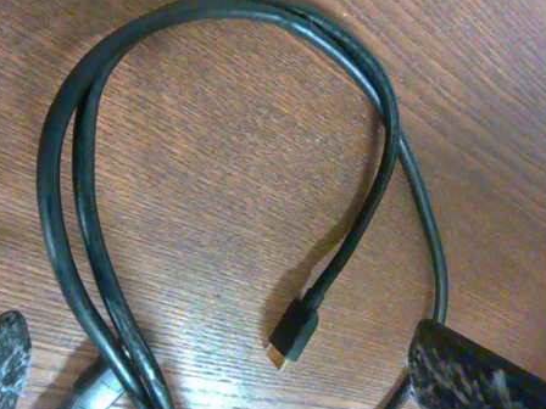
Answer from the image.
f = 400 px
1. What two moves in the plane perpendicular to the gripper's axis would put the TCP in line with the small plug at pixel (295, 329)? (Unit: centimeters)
2.9 cm right, 4.9 cm down
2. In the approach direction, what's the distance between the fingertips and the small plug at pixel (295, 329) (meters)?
0.053 m
